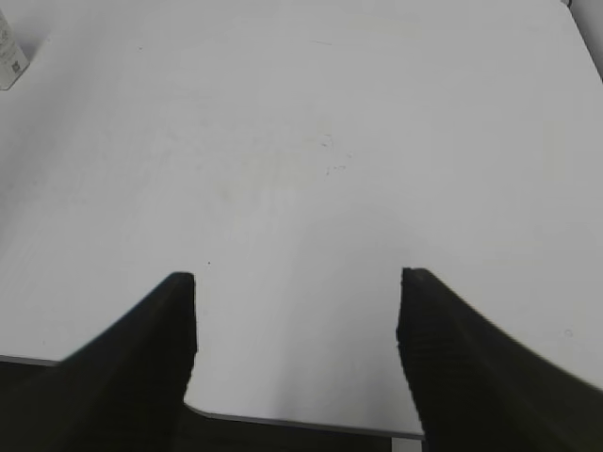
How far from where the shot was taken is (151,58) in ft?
1.834

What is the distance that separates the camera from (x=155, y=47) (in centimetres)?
57.2

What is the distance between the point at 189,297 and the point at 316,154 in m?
0.365

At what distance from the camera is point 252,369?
1.111ft

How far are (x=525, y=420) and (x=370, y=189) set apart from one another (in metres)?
0.384

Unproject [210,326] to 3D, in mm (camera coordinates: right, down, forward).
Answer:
(-72, 91, 358)

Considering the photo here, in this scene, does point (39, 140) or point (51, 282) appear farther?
point (39, 140)

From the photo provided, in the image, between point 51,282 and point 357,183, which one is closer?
point 51,282

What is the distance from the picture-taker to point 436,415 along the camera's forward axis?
0.317 feet

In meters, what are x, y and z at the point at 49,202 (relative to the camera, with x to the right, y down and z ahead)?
(-0.233, -0.006, 0.428)

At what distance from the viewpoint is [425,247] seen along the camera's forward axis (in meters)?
0.403

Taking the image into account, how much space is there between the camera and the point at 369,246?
40.3 centimetres

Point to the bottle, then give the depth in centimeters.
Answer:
(8, 56), 51.3 centimeters

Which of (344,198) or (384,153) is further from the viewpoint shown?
(384,153)

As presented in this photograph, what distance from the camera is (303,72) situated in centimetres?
54.5

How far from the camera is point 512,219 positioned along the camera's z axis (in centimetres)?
42.1

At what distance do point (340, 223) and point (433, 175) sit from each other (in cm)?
11.0

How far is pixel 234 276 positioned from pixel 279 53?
12.15 inches
